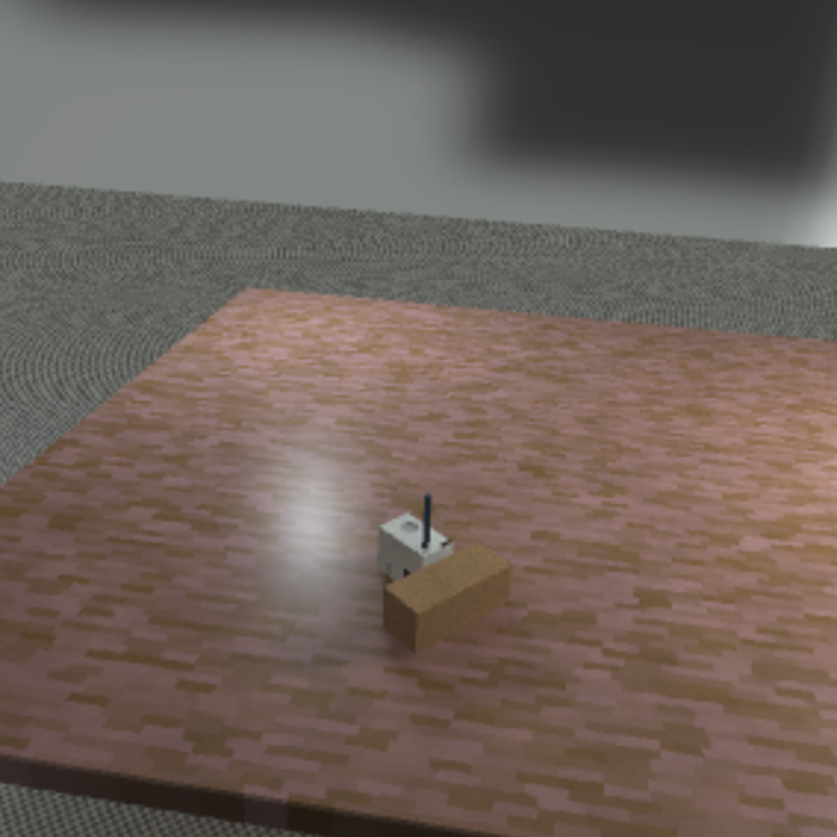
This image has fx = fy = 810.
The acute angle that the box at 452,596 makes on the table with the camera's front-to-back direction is 50°.
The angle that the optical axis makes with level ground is 26°.
